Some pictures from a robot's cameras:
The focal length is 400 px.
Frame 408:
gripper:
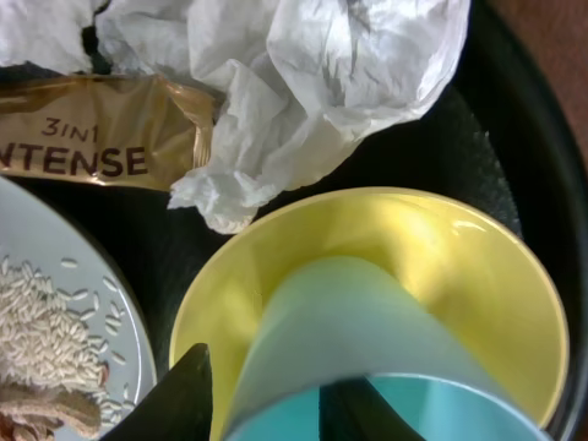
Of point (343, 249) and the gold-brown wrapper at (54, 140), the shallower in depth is the gold-brown wrapper at (54, 140).
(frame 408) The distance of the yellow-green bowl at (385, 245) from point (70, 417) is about sixteen centimetres.
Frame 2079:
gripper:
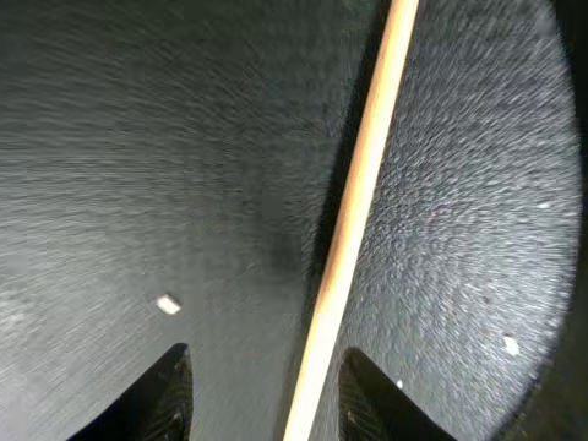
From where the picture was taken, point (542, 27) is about nine centimetres away.
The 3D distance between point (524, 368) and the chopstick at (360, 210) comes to seven centimetres.
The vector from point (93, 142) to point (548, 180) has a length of eleven centimetres.
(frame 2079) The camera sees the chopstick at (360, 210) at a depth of ten centimetres.
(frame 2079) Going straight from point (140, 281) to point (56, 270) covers three centimetres.
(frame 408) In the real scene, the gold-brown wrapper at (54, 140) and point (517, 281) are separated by fifteen centimetres, point to point.
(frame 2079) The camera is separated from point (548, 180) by ten centimetres.
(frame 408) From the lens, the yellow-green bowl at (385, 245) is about fifteen centimetres away.
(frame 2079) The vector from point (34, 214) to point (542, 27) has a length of thirteen centimetres.
